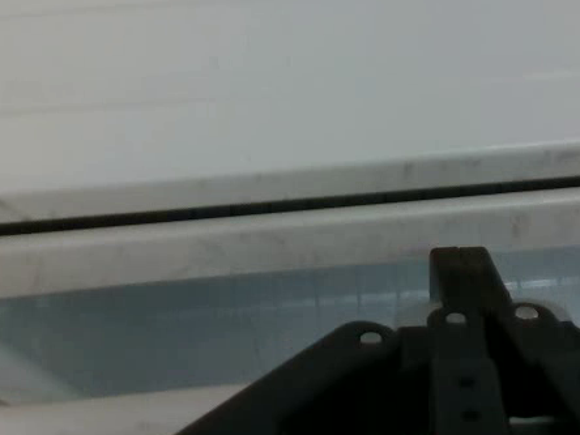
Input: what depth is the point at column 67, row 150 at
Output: about 0.179 meters
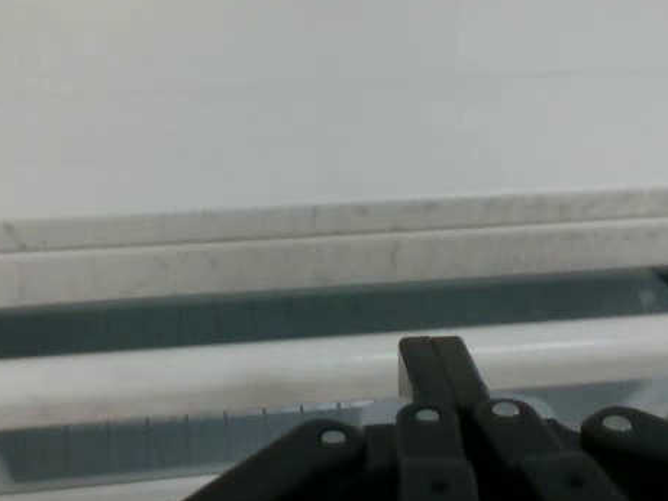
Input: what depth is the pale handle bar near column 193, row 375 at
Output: about 0.254 meters
